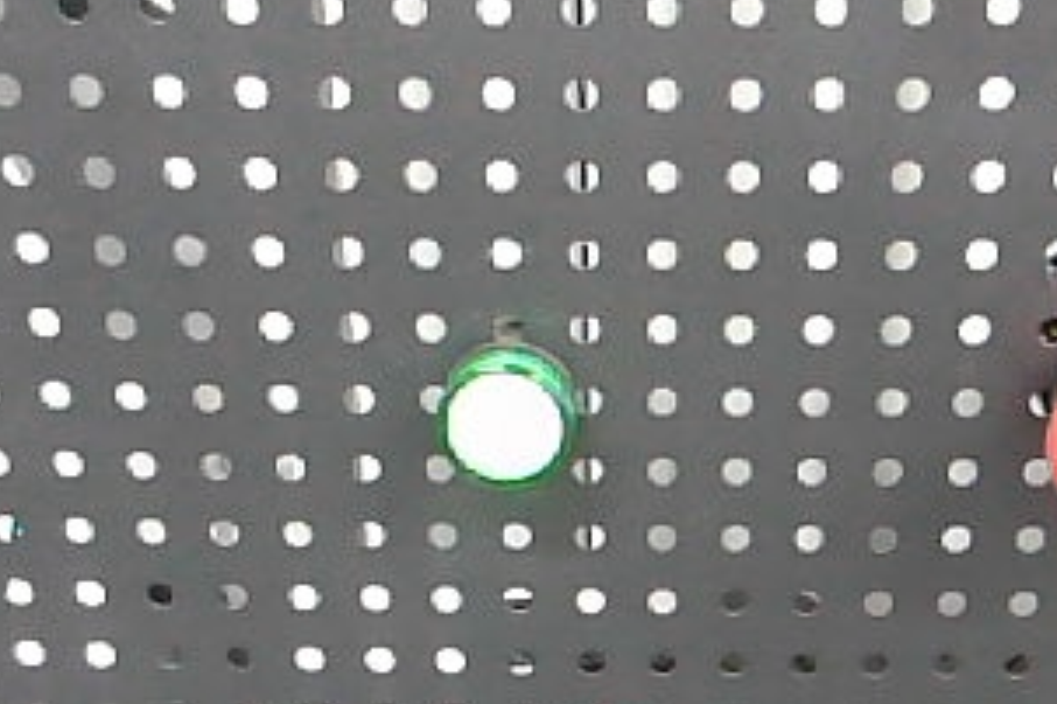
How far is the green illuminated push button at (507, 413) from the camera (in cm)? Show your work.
Edge pixels: (439, 413), (575, 413)
Actual size ≈ 2.8 cm
Size in pixels = 575 - 439 = 136 px
Focal length ≈ 1720 px
Distance from the camera = focal length * actual size / size in pixels = 1720 * 2.8 / 136 = 35.4 cm
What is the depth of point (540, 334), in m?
0.35
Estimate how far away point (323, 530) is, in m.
0.37
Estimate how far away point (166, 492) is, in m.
0.37
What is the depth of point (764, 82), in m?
0.33
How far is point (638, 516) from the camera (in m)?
0.37
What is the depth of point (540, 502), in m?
0.37
